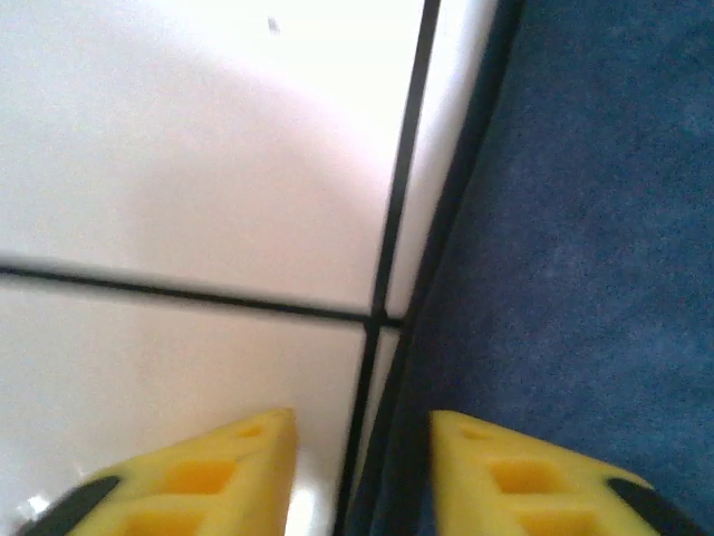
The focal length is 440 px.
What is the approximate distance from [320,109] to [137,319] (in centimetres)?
5.5

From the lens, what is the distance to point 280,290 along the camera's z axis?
0.091 metres

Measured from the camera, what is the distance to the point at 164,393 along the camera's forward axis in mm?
86

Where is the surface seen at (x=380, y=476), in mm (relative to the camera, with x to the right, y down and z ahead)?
(6, 47, 100)

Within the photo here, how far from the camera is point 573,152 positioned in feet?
0.328

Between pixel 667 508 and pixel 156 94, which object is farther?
pixel 156 94

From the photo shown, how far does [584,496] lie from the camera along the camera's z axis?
0.060 meters

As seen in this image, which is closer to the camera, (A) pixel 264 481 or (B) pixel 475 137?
(A) pixel 264 481

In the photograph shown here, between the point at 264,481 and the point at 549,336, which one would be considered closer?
the point at 264,481

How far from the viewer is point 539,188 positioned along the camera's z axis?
0.325 feet

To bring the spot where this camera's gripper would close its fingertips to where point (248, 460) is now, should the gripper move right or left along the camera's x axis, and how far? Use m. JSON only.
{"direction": "left", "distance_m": 0.018}

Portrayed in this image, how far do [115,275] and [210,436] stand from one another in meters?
0.035

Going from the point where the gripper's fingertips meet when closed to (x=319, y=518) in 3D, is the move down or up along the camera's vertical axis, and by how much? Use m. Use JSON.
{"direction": "down", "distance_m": 0.021}

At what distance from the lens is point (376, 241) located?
0.315 feet

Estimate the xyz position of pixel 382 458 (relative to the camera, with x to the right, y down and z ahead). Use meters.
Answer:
(0.006, 0.043, 0.100)

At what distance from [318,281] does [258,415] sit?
0.029 meters

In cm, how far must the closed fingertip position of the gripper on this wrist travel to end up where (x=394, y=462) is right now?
1.2

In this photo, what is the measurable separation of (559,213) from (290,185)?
6.1 centimetres

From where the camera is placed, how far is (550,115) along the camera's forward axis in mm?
98

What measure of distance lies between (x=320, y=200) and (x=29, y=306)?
2.25 inches

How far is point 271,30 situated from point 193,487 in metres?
0.085

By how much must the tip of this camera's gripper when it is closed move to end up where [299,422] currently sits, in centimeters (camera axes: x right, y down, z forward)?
(-1.3, -0.2, 0.1)

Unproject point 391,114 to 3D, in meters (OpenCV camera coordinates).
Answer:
(0.008, -0.034, 0.095)

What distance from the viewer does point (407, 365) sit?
0.323ft

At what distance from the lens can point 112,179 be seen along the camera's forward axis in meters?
0.081
